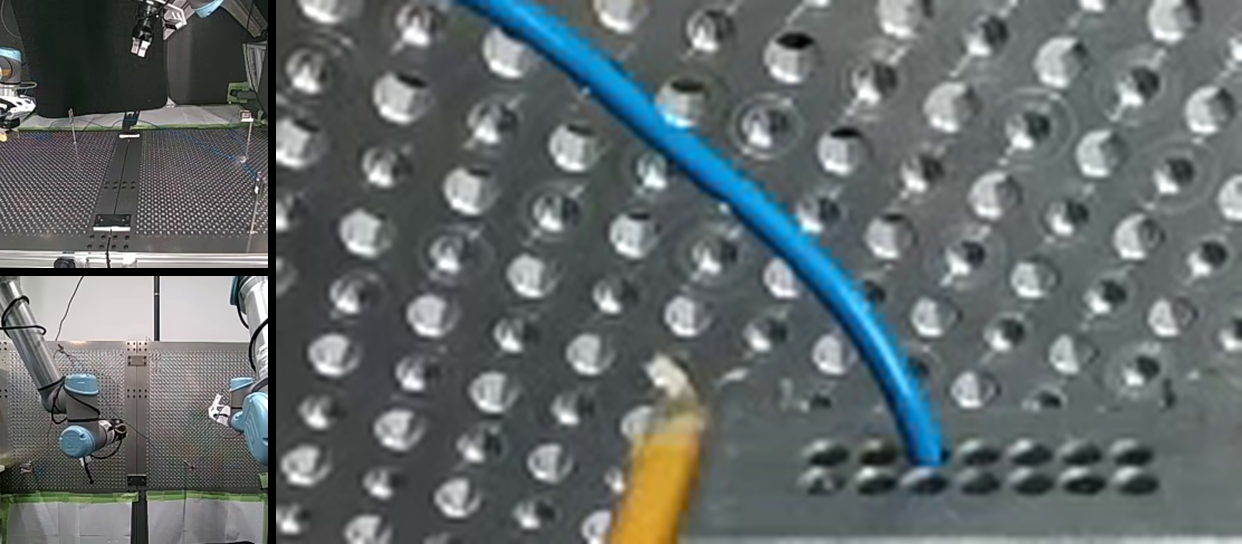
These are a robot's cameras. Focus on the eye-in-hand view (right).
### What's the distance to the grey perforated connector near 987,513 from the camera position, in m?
The distance from the camera to the grey perforated connector near 987,513 is 0.112 m.

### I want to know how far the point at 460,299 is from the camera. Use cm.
The point at 460,299 has a depth from the camera of 30.1 cm.

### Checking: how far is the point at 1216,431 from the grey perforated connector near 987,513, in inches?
The point at 1216,431 and the grey perforated connector near 987,513 are 0.8 in apart.

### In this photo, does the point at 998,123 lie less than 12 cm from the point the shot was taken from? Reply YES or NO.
NO

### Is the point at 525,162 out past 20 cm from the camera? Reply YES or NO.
YES

